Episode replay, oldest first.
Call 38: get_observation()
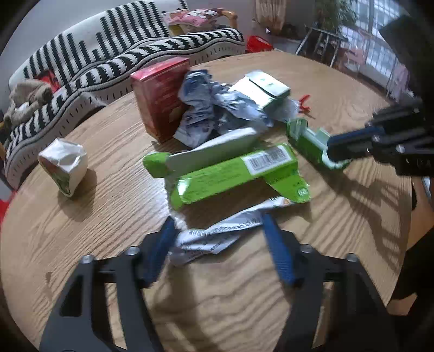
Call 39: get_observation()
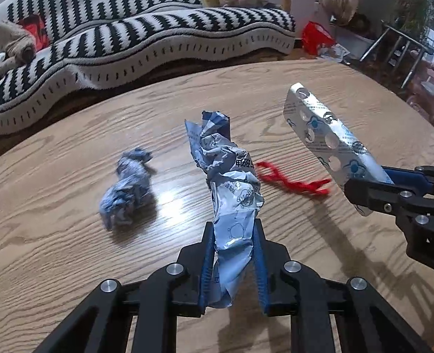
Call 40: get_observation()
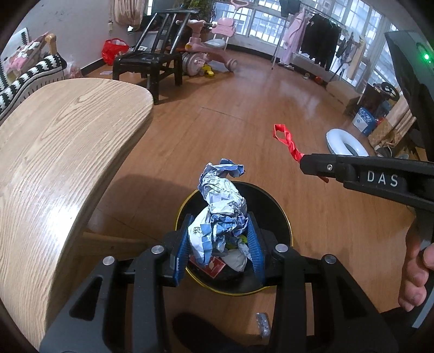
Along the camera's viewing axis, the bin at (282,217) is 34.8 centimeters out.
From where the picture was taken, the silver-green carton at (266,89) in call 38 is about 17.1 centimeters away.
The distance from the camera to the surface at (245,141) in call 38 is 12.9 centimeters.
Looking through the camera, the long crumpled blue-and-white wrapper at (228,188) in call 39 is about 12.4 centimeters away.
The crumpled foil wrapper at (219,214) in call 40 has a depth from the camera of 10.5 centimeters.
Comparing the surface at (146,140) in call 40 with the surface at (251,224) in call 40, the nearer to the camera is the surface at (251,224) in call 40.
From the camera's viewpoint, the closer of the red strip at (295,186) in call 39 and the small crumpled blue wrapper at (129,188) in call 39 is the small crumpled blue wrapper.
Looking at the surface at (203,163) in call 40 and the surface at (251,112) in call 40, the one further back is the surface at (251,112) in call 40.
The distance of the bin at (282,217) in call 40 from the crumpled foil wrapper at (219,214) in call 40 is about 29.2 centimeters.
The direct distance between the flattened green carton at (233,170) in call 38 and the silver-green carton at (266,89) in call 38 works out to 11.9 centimeters.
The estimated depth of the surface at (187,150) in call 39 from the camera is 24.9 centimeters.
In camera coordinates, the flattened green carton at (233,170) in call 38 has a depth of 12.0 centimeters.
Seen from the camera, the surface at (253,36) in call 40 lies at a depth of 221.1 centimeters.
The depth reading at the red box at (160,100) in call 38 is 14.0 centimeters.
